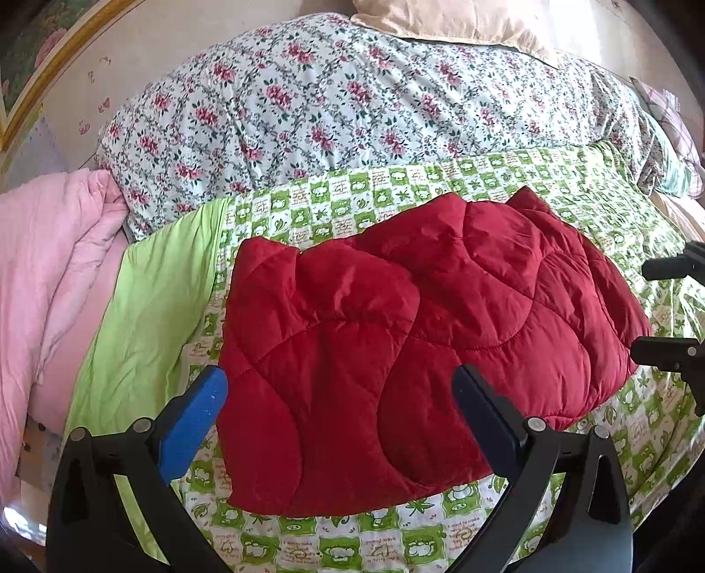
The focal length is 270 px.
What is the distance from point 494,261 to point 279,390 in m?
0.236

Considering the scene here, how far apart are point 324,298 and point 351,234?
23.4 cm

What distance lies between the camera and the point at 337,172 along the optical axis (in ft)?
1.691

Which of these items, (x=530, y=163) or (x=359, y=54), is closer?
(x=359, y=54)

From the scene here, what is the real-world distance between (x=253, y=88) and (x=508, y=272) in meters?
0.495

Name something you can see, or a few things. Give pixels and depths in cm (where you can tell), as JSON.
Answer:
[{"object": "floral duvet", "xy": [331, 102], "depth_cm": 41.7}, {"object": "folded red quilted jacket", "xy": [410, 348], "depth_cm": 20.7}, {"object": "green checked sheet", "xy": [441, 185], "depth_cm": 49.5}, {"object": "green-checked bedspread", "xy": [595, 207]}]

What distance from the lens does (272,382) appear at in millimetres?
215

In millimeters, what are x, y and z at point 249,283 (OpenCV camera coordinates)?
(-97, -6, 282)

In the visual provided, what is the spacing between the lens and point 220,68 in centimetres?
34.7

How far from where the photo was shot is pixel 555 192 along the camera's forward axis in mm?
423

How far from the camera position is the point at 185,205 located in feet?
1.708

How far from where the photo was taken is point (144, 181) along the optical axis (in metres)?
0.448

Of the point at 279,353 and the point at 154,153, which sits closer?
the point at 279,353

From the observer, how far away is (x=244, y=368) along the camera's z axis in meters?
0.225

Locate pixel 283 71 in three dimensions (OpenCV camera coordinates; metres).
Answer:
(-0.099, -0.386, 0.363)

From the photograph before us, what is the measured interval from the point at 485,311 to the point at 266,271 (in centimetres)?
22.0

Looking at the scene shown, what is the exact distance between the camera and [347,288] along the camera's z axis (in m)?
0.261

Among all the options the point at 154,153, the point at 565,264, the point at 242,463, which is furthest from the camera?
the point at 154,153
